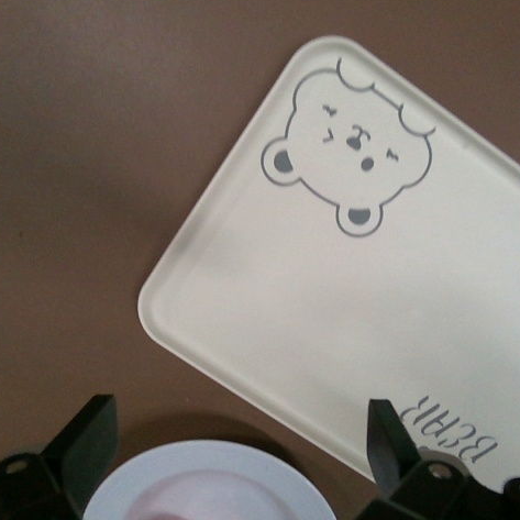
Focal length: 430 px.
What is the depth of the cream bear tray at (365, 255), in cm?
33.6
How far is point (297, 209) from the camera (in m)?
0.33
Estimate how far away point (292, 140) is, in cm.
31.7
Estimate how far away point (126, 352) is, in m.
0.35
